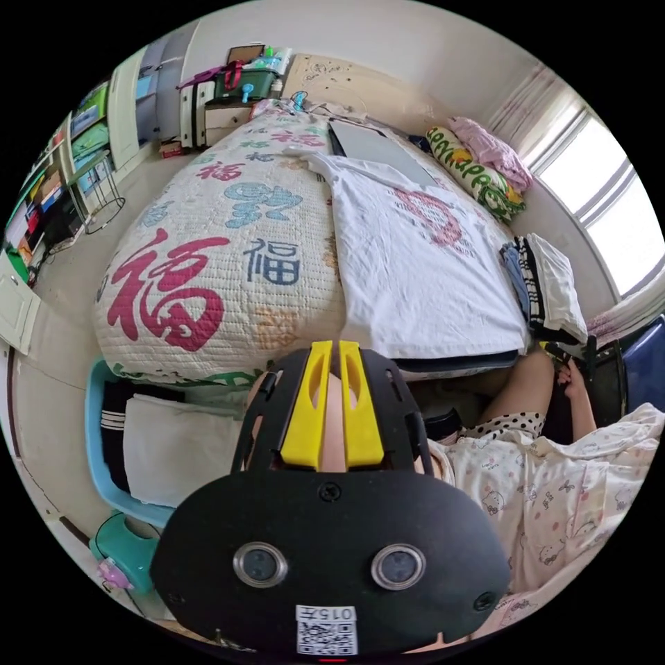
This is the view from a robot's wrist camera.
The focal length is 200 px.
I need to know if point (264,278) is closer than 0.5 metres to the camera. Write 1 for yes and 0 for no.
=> 1
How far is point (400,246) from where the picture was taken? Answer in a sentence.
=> Its depth is about 0.45 metres.
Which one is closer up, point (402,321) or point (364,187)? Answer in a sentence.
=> Point (402,321) is closest.
